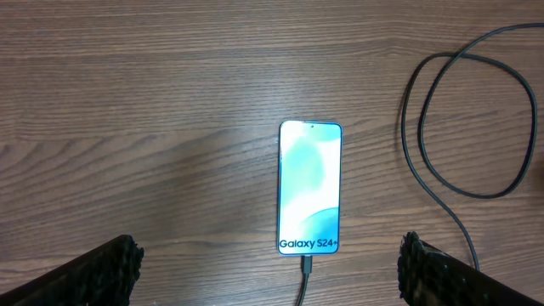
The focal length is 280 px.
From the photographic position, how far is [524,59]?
1.258 ft

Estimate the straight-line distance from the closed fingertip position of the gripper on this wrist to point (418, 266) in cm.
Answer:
4.8

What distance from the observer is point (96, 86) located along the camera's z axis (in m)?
0.30

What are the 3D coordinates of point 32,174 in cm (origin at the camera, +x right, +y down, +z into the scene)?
(-25.6, 2.3, 29.2)

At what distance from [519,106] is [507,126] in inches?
1.32

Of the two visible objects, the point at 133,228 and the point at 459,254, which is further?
the point at 459,254

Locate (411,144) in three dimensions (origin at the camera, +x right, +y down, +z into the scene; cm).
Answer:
(18.1, -1.2, 35.8)

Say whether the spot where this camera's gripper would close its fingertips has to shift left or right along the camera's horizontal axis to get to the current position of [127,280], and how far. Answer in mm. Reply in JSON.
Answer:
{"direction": "left", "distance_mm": 47}

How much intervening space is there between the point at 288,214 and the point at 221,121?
0.13 metres

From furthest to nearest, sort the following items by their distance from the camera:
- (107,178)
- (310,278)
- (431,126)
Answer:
(431,126) → (310,278) → (107,178)

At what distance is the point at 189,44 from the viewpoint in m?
0.32

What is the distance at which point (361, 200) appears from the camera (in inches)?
13.67

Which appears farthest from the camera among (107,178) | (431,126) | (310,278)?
(431,126)

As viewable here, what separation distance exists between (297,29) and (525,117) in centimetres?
34.4

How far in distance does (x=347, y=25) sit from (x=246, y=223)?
0.896 ft

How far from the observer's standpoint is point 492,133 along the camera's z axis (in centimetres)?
37.6

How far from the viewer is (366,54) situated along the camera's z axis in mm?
347

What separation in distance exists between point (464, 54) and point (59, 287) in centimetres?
46.1

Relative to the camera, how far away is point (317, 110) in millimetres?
338

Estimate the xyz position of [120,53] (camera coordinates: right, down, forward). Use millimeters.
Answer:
(-169, -111, 304)

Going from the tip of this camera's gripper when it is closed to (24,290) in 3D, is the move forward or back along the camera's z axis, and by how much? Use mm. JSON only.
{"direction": "back", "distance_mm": 36}

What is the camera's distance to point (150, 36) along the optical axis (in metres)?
0.31

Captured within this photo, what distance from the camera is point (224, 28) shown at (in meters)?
0.32

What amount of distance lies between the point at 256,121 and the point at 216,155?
0.06m

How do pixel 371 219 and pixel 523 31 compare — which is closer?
pixel 371 219

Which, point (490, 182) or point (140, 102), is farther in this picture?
point (490, 182)

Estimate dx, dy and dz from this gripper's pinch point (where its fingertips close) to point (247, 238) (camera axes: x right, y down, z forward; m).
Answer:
(-0.029, 0.067, 0.231)
